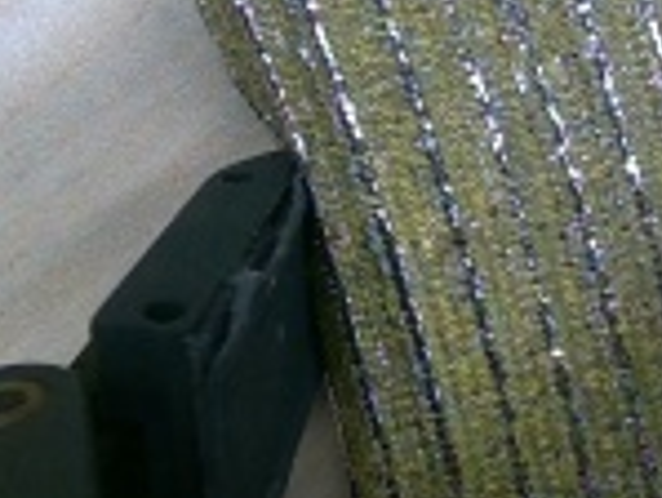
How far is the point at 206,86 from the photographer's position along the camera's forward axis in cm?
11.2

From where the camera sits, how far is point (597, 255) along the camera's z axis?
0.086 m

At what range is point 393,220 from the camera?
8.7cm

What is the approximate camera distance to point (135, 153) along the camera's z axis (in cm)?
11.3

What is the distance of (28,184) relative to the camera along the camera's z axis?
0.371 feet

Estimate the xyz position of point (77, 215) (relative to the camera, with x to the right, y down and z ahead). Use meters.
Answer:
(-0.027, -0.004, 0.113)

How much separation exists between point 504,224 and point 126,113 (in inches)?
1.89

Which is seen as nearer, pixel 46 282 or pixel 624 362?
pixel 624 362

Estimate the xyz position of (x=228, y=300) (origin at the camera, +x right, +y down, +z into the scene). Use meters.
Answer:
(-0.007, 0.004, 0.074)

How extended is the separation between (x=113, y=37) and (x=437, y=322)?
52 millimetres

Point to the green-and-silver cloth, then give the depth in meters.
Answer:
[570,108], 0.085 meters

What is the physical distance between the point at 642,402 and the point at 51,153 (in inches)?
2.72

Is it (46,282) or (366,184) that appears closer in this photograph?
(366,184)

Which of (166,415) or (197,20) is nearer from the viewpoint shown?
(166,415)

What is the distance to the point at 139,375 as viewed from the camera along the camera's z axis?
0.070 m

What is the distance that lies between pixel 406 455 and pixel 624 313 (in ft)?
0.077

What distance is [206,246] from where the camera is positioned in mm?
79

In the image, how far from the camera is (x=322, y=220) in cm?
8.9
